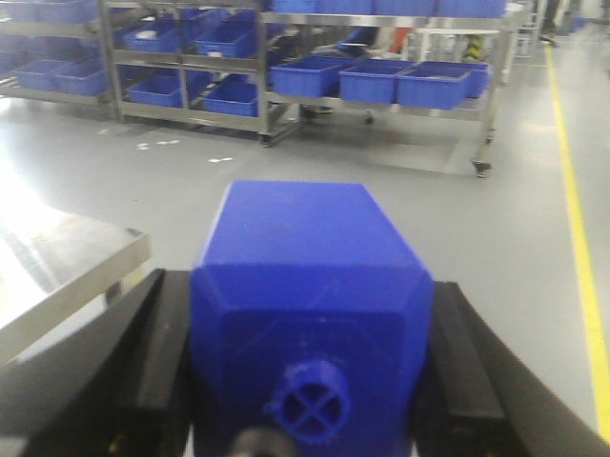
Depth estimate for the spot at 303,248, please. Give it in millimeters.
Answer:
It's about 90 mm away.
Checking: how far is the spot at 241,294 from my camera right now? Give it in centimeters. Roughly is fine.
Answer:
It's 8 cm away.
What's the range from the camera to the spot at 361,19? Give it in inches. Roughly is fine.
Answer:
Somewhere near 105 in.
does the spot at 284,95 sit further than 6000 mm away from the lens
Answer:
No.
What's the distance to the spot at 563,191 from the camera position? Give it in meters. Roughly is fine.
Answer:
Depth: 2.52 m.
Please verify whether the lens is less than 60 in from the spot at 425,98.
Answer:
No.
